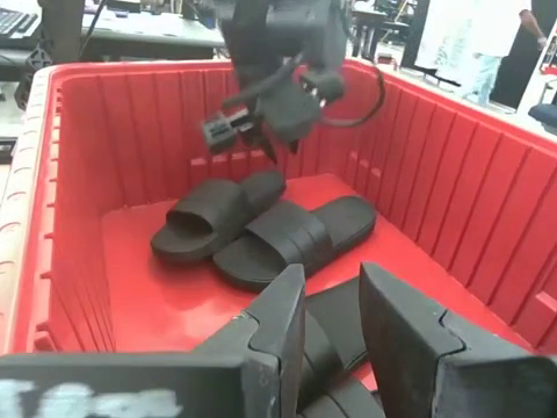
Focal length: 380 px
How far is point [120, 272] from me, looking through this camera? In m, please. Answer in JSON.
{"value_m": 0.450}
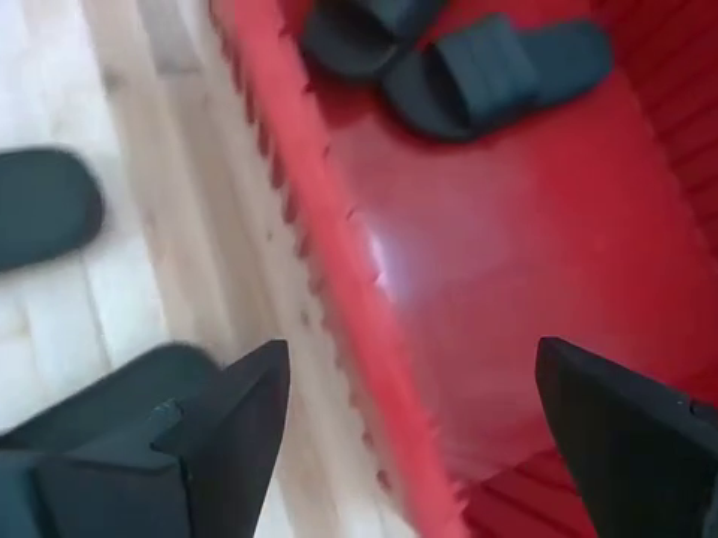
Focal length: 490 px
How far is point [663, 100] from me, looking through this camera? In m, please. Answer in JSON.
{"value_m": 0.488}
